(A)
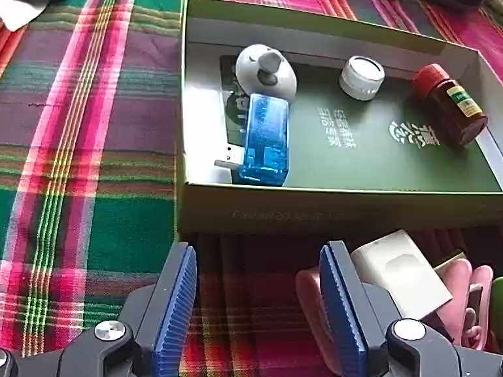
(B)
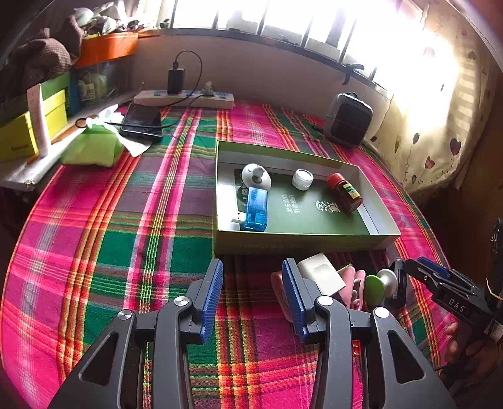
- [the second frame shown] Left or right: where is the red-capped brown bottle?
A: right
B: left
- A: right
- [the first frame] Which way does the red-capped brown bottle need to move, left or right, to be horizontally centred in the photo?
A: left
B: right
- A: left
